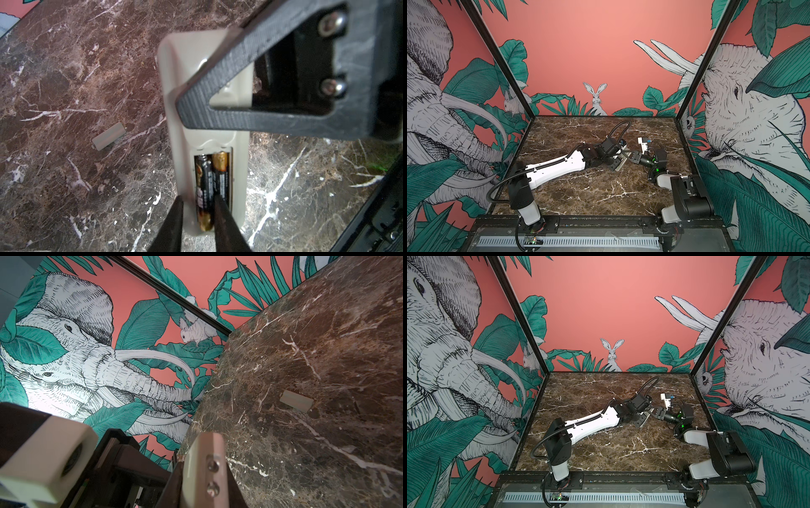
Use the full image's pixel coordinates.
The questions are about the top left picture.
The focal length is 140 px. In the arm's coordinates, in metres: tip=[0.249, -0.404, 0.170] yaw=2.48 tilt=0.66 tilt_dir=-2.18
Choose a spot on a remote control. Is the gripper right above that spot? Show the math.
Remote control: at (185, 65)
Spot straight below the gripper: (195, 203)
Error right in the picture ≈ -0.004 m
Error up in the picture ≈ 0.068 m
Picture right, in the arm's axes = (cos(yaw), sin(yaw)) = (cos(2.48), sin(2.48)) = (-0.789, 0.614)
Picture up, in the arm's axes = (-sin(yaw), cos(yaw)) = (-0.614, -0.789)
Move = error right × picture right + error up × picture up = -0.004 × (-0.789, 0.614) + 0.068 × (-0.614, -0.789) = (-0.039, -0.056) m
Target = tip + move = (0.249, -0.404) + (-0.039, -0.056) = (0.210, -0.460) m
Length of the move = √((-0.039)² + (-0.056)²) = 0.068 m
Lined up (within 0.02 m)? 0.068 ≥ 0.02, so no
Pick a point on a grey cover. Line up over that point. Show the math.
Grey cover: at (108, 136)
Spot straight below the gripper: (195, 203)
Error right in the picture ≈ -0.163 m
Error up in the picture ≈ 0.057 m
Picture right, in the arm's axes = (cos(yaw), sin(yaw)) = (cos(2.48), sin(2.48)) = (-0.789, 0.614)
Picture up, in the arm's axes = (-sin(yaw), cos(yaw)) = (-0.614, -0.789)
Move = error right × picture right + error up × picture up = -0.163 × (-0.789, 0.614) + 0.057 × (-0.614, -0.789) = (0.094, -0.145) m
Target = tip + move = (0.249, -0.404) + (0.094, -0.145) = (0.343, -0.549) m
Length of the move = √(0.094² + (-0.145)²) = 0.173 m
Lined up before moving (within 0.02 m)? 0.173 ≥ 0.02, so no
